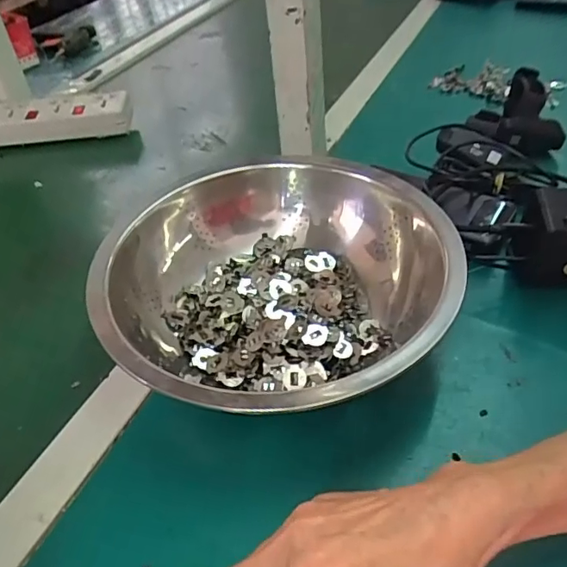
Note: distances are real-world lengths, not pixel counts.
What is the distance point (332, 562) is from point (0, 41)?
29.69 inches

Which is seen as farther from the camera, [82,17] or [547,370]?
[82,17]

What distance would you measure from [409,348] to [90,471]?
0.222m

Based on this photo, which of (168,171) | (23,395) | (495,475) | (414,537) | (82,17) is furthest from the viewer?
(82,17)

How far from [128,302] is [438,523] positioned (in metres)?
0.276

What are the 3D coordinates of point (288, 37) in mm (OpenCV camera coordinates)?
(5, -238, 512)

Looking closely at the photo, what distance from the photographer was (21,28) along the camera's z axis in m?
0.937

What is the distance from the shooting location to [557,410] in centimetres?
36.0

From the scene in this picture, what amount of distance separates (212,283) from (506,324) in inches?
9.37

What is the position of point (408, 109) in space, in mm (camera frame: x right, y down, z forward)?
(169, -236, 720)

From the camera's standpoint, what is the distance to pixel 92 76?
34.59 inches

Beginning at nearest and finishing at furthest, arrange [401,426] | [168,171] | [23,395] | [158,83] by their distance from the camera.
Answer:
[401,426] < [23,395] < [168,171] < [158,83]

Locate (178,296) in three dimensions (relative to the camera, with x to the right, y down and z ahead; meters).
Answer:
(-0.090, 0.011, 0.457)

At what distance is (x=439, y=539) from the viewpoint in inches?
8.96

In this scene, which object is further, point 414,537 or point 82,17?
point 82,17

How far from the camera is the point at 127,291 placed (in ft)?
1.374

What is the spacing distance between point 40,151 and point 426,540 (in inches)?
27.16

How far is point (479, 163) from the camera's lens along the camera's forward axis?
534mm

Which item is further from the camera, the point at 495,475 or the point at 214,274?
the point at 214,274

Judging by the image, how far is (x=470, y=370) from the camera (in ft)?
1.263

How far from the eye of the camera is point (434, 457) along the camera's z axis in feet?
1.118

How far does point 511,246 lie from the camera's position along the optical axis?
1.378 ft

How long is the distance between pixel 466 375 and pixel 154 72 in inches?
31.15
